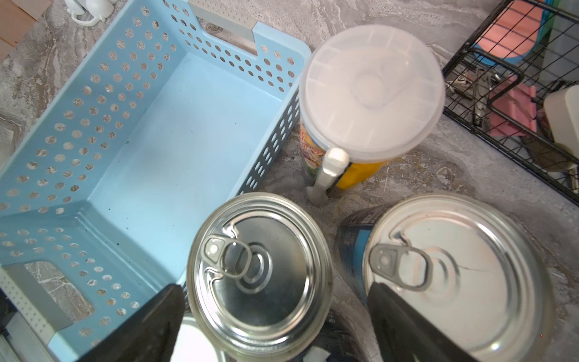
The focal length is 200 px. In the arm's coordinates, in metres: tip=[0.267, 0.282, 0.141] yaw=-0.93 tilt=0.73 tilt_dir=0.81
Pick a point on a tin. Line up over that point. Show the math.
Tin: pixel (259, 250)
Where the gripper would land: (284, 288)
Offset right in the image ~ -0.013 m
Offset up in the image ~ 0.017 m
Image right, in the arm's axes = (cos(yaw), sin(yaw)) = (cos(-0.93), sin(-0.93)) = (0.598, -0.802)
Image up, in the arm's axes = (-sin(yaw), cos(yaw)) = (0.802, 0.598)
Move = offset right * image right + offset up * image up = -0.013 * (0.598, -0.802) + 0.017 * (0.802, 0.598) = (0.006, 0.021) m
New position = tip + move = (0.267, 0.282) + (0.006, 0.021) = (0.273, 0.303) m
Distance to move = sqrt(0.006**2 + 0.021**2) = 0.022 m
Lined up to begin with (within 0.02 m)? 0.022 >= 0.02, so no
